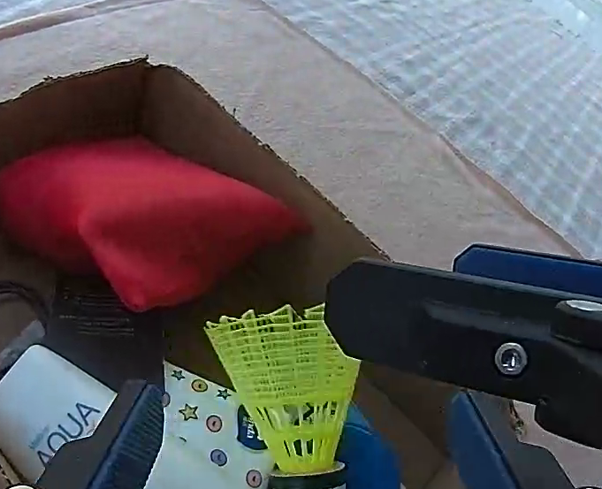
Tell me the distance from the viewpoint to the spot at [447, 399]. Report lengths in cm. Approx. 23.6 cm
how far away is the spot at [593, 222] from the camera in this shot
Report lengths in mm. Approx. 460 mm
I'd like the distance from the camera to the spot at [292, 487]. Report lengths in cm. Approx. 17.5 cm
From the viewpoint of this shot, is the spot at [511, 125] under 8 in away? Nope
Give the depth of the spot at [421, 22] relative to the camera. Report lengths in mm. Approx. 596 mm
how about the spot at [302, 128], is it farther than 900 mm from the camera Nope
